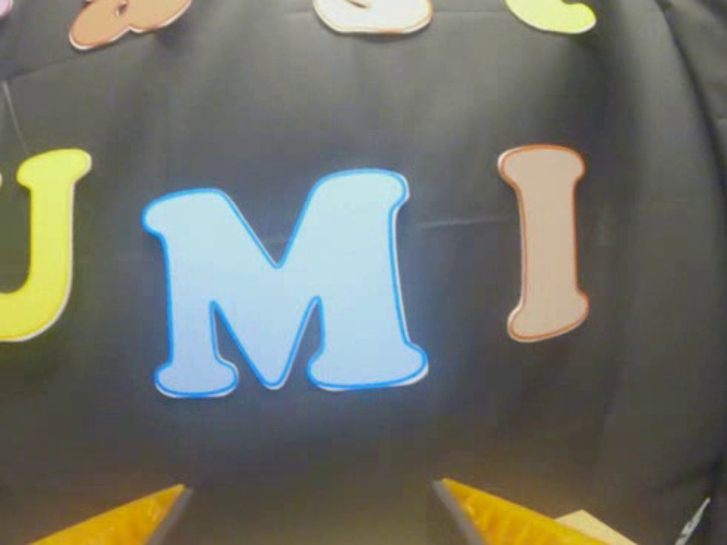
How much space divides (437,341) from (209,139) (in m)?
0.463

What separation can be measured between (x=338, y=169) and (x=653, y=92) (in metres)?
0.682

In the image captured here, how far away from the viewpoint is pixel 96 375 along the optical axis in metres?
0.571

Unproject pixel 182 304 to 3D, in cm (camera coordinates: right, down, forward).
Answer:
(-23.7, 4.8, 59.3)

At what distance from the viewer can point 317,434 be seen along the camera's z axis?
1.981 feet

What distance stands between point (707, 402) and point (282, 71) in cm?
97.5

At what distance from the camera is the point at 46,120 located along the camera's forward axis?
62.0 cm

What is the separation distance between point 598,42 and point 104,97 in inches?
37.34

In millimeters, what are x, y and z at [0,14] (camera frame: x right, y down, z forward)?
(-699, -595, 600)

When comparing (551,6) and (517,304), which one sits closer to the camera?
(517,304)

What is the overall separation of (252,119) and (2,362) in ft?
1.858

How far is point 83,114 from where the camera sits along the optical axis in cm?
63.2

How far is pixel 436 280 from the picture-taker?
64.4 cm

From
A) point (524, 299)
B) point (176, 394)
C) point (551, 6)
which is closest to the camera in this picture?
point (176, 394)

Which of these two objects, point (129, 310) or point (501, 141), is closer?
point (129, 310)

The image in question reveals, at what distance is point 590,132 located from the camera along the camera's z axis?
2.428ft

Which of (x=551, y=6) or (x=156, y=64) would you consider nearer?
(x=156, y=64)

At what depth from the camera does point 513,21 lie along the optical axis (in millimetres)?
769

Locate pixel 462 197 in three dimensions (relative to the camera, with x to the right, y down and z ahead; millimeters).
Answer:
(144, -121, 666)

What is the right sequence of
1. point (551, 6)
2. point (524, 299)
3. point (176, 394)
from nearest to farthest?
point (176, 394), point (524, 299), point (551, 6)

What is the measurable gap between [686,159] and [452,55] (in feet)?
1.647

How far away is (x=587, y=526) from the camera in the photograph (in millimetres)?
642

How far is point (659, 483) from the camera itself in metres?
0.661
